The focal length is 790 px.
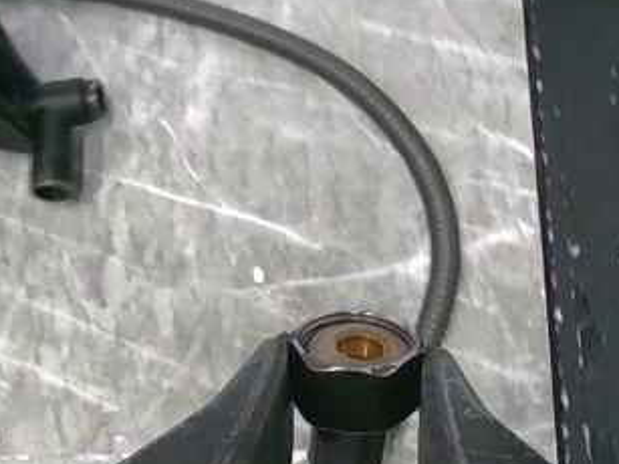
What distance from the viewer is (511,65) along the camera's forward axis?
401 mm

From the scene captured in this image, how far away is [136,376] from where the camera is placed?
37.3 cm

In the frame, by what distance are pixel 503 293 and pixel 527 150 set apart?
0.075 m

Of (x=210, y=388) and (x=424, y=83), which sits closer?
(x=210, y=388)

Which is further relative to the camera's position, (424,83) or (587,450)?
(424,83)

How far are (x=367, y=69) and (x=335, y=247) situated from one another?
103 millimetres

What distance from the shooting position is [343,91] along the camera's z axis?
1.359 feet

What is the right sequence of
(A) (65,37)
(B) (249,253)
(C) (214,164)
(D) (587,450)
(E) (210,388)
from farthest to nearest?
(A) (65,37), (C) (214,164), (B) (249,253), (E) (210,388), (D) (587,450)

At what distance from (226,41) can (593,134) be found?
20.5 cm

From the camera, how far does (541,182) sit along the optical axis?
1.217ft

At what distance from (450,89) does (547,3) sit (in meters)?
0.072

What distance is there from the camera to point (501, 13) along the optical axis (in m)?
0.416

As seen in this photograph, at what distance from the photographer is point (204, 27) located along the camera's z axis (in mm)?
454

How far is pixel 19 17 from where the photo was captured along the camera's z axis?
1.606 feet

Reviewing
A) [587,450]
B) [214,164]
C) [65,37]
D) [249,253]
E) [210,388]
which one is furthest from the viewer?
[65,37]

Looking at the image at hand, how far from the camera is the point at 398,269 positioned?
36.7 cm

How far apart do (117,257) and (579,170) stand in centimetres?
22.9

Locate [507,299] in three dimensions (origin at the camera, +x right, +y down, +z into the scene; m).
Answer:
(0.090, 0.031, 0.349)

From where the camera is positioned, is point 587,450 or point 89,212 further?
point 89,212

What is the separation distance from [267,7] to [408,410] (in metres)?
0.354

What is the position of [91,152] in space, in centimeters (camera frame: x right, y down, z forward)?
(-11.4, -4.2, 43.5)

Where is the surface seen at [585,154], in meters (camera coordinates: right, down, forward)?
(0.133, -0.037, 0.369)

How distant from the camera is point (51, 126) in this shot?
1.321 feet
